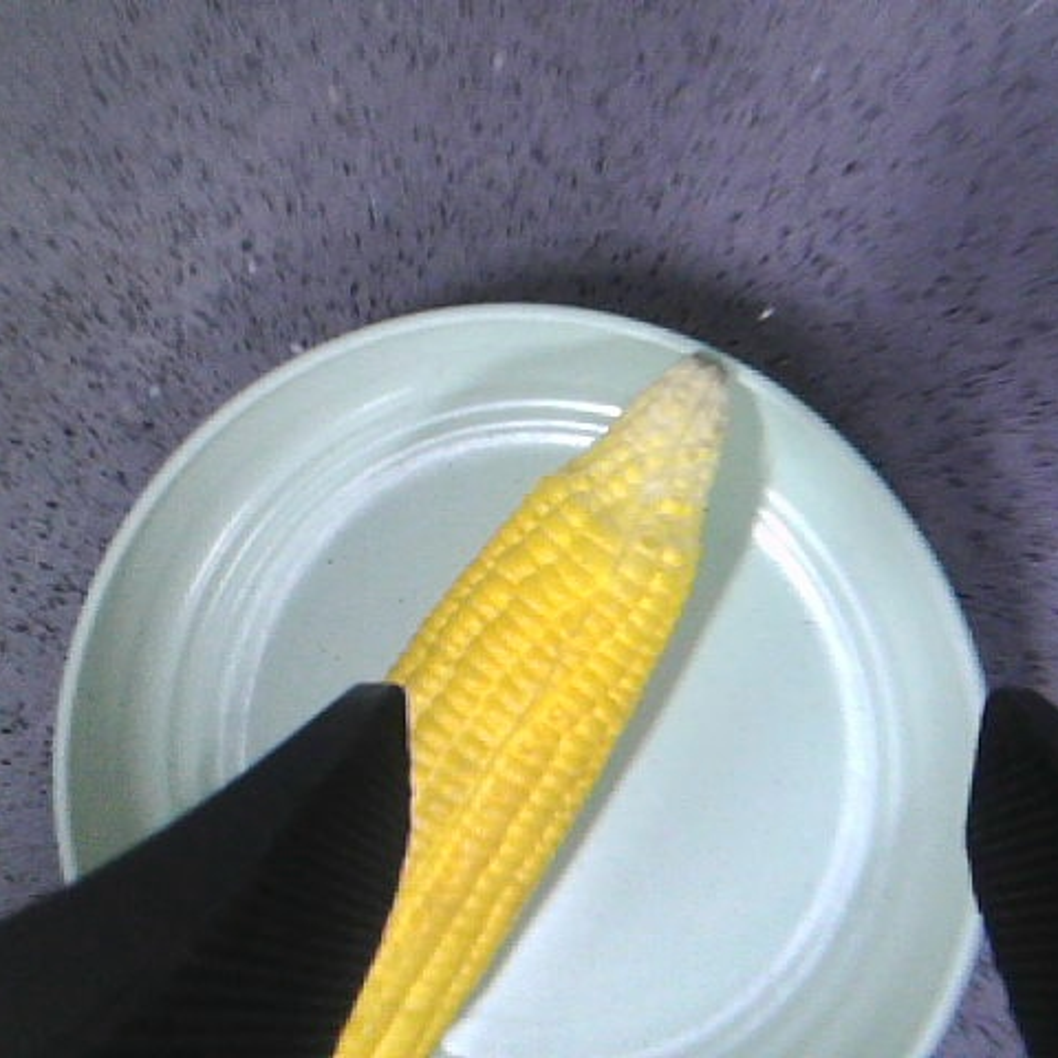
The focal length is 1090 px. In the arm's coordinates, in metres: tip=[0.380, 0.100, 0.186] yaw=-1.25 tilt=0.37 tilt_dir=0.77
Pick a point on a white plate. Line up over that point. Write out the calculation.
White plate: pixel (759, 898)
Where the gripper would land: (769, 626)
Offset right in the image ~ -0.001 m
Offset up in the image ~ -0.056 m
Image right, in the arm's axes = (cos(yaw), sin(yaw)) = (cos(-1.25), sin(-1.25)) = (0.315, -0.949)
Image up, in the arm's axes = (-sin(yaw), cos(yaw)) = (0.949, 0.315)
Move = offset right * image right + offset up * image up = -0.001 * (0.315, -0.949) + (-0.056) * (0.949, 0.315) = (-0.053, -0.017) m
New position = tip + move = (0.380, 0.100) + (-0.053, -0.017) = (0.327, 0.083) m
Length of the move = sqrt((-0.053)**2 + (-0.017)**2) = 0.056 m
Lined up already (within 0.02 m)? 0.056 >= 0.02, so no
